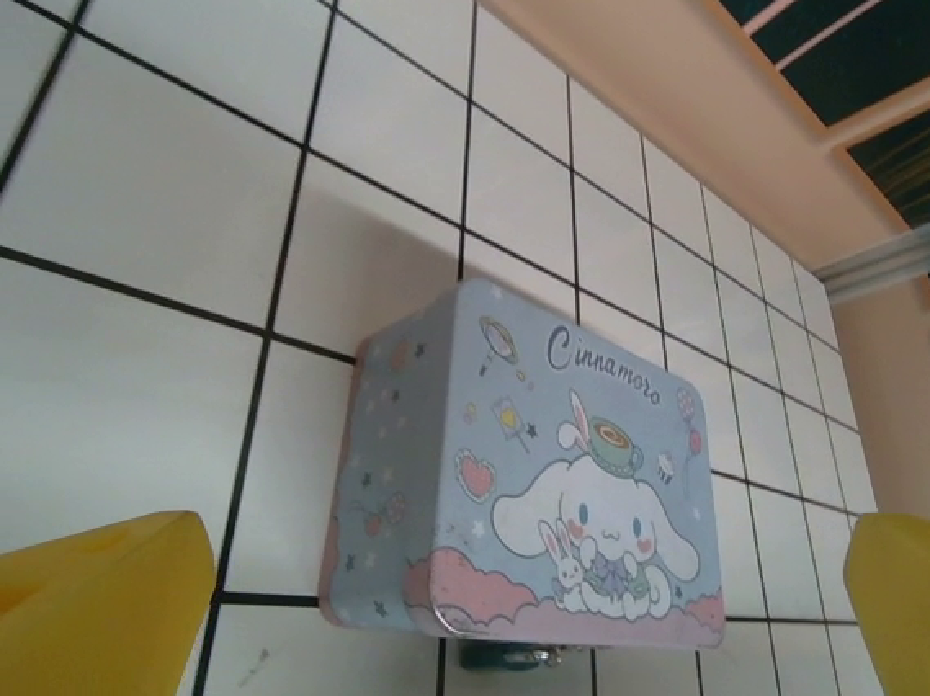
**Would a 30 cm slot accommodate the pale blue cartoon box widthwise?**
yes

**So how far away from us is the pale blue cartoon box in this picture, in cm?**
23.8

